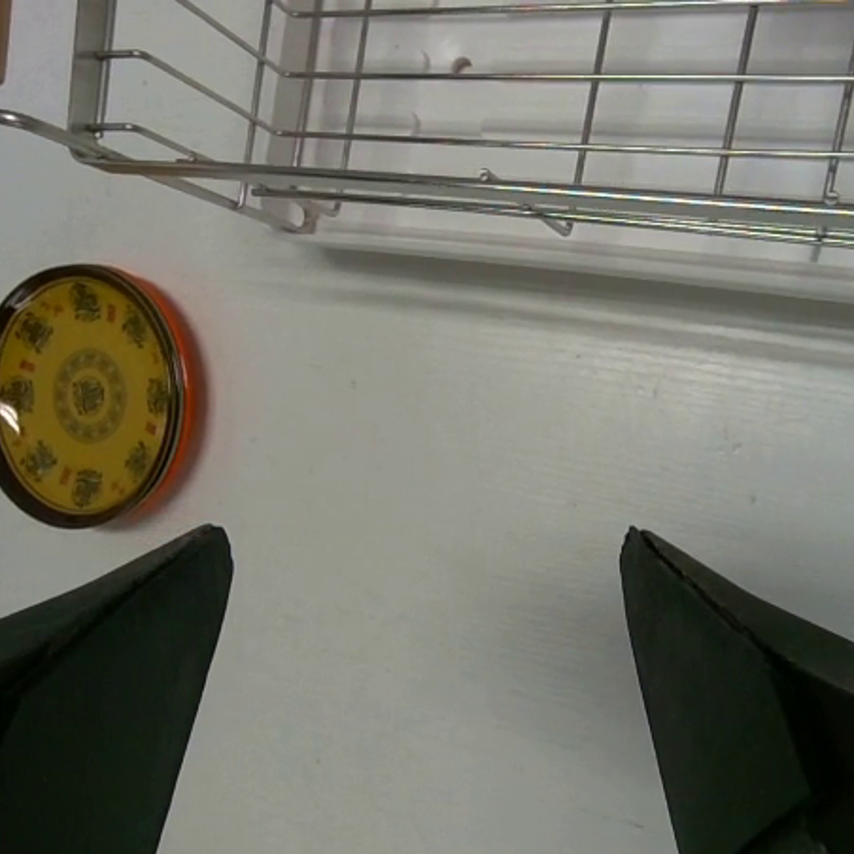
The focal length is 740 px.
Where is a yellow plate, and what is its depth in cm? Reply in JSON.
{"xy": [80, 378], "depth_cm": 43.7}
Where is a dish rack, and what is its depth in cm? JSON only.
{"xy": [726, 142], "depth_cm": 29.3}
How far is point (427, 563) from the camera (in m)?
0.371
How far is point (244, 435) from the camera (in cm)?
41.0
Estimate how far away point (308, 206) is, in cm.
35.2
